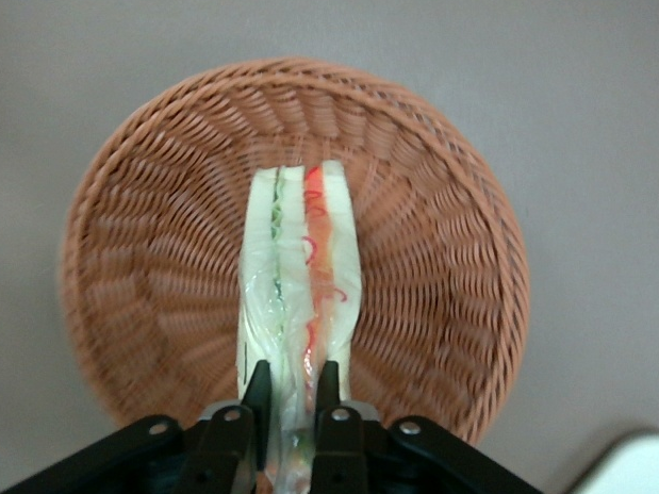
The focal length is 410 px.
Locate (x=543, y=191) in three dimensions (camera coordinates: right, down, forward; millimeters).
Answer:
(147, -38, 283)

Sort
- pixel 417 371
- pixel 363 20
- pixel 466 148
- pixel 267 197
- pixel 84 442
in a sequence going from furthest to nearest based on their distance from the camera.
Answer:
pixel 84 442
pixel 417 371
pixel 363 20
pixel 466 148
pixel 267 197

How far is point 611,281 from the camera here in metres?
0.290

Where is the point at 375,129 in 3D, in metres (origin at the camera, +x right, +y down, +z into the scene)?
(0.028, -0.071, 0.251)

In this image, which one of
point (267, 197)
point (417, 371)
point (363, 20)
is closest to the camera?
point (267, 197)

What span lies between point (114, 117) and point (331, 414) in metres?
0.278

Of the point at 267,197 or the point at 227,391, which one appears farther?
the point at 227,391

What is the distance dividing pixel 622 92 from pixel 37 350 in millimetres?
474

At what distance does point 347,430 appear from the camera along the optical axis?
0.109 m

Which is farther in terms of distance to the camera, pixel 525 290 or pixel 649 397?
pixel 649 397

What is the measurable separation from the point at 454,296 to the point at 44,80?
33.0 centimetres

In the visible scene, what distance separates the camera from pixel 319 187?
0.625 ft

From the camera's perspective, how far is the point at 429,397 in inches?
11.25

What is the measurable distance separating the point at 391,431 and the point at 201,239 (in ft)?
0.729

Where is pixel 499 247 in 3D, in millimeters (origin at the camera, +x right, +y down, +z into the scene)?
(97, 0, 234)

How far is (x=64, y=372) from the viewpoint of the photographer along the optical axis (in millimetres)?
337

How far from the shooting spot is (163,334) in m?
0.311

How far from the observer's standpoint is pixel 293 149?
280 millimetres

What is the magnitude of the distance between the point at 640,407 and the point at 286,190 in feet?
1.022

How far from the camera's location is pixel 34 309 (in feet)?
1.081

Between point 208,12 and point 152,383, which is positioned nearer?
point 208,12

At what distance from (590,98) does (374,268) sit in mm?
181

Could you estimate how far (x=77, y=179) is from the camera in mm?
308
